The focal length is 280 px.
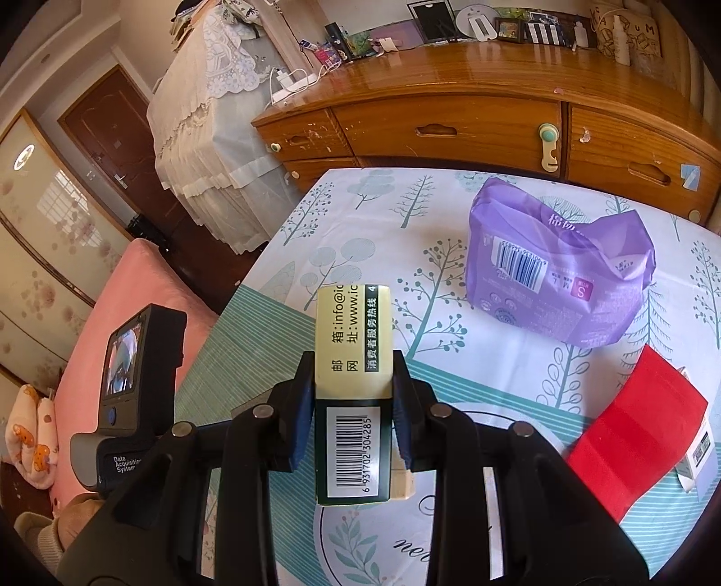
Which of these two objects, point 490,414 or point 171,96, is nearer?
point 490,414

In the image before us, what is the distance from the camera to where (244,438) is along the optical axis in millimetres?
61

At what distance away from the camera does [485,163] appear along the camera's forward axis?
0.45m

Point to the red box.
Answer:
(640, 440)

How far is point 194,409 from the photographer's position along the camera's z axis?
0.28 meters

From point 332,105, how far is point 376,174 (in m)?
0.30

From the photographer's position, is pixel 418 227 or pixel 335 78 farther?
pixel 335 78

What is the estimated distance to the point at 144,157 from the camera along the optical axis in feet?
7.40

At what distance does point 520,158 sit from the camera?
0.39m

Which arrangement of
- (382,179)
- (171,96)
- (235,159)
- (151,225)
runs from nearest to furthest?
1. (382,179)
2. (235,159)
3. (171,96)
4. (151,225)

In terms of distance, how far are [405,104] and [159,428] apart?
572 millimetres

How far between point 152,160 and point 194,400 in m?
3.31

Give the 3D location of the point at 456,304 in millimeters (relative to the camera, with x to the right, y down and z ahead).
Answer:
(89, 18, 228)

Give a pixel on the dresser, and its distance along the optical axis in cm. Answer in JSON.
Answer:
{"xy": [451, 126], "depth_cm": 43.3}

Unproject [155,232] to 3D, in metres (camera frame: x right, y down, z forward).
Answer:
(-2.128, -0.549, 2.425)

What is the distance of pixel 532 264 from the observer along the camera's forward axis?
0.13 m

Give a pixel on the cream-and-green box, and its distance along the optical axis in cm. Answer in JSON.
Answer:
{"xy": [351, 388], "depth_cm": 9.8}

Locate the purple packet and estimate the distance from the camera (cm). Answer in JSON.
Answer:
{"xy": [559, 266], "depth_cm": 12.1}

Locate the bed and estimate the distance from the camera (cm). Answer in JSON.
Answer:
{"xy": [451, 217], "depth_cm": 28.5}

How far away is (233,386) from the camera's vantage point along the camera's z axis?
278 mm

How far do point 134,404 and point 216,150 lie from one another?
98.4cm

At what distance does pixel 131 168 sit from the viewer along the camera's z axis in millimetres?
2181
